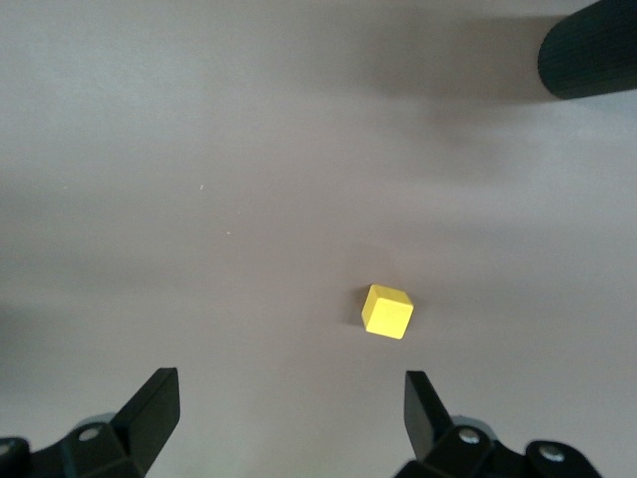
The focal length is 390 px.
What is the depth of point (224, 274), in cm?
52.0
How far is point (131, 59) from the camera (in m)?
0.45
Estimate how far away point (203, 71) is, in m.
0.45
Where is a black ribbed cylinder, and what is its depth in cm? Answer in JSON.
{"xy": [589, 50], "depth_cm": 36.2}
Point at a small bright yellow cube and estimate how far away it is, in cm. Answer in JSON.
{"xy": [388, 309], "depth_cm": 47.9}
